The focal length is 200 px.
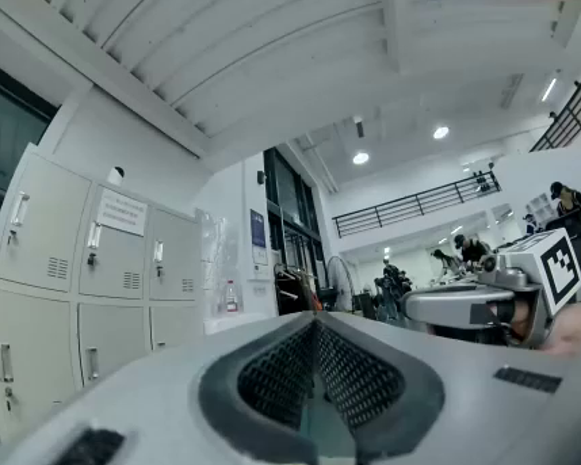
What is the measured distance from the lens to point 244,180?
8.364 feet

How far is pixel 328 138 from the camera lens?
5024mm

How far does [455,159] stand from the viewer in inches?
211.50

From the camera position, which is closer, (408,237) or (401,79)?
(401,79)

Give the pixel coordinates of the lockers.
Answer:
(87, 274)

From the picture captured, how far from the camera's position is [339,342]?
88 mm

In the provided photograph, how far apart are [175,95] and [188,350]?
6.353 ft

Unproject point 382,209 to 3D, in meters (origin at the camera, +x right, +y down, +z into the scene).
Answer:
(2.998, -0.723, 6.196)

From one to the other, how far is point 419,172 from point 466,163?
1780 millimetres

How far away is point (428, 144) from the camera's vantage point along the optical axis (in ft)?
17.325

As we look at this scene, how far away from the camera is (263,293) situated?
93.77 inches

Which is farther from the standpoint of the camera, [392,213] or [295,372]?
[392,213]

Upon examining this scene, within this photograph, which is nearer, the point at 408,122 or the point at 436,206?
the point at 408,122

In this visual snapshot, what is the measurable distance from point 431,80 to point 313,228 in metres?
4.879

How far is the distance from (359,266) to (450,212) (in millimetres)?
3495

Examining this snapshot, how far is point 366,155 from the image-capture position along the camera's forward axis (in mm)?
5624

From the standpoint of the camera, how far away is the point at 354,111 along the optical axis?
1386 millimetres

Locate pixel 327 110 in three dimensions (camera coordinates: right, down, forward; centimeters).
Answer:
(27.7, -96.5, 142.4)
